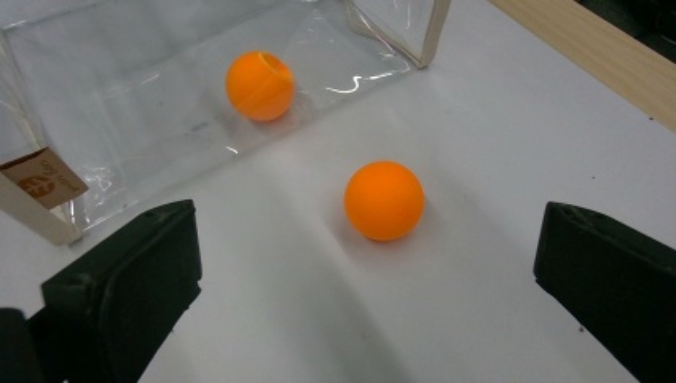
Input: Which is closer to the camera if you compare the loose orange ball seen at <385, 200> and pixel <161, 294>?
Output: pixel <161, 294>
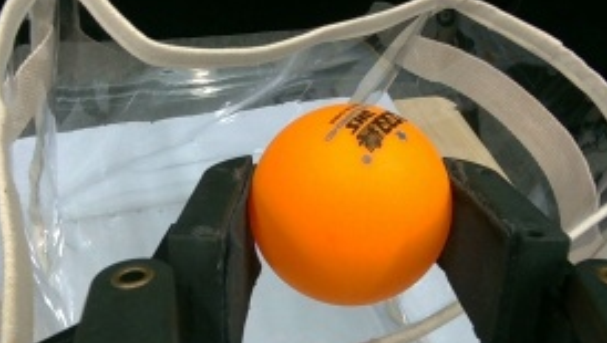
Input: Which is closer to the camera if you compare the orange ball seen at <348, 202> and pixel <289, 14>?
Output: orange ball seen at <348, 202>
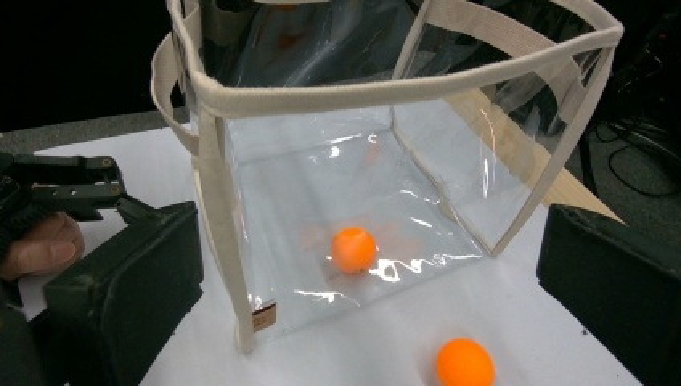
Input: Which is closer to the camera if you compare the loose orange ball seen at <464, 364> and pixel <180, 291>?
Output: pixel <180, 291>
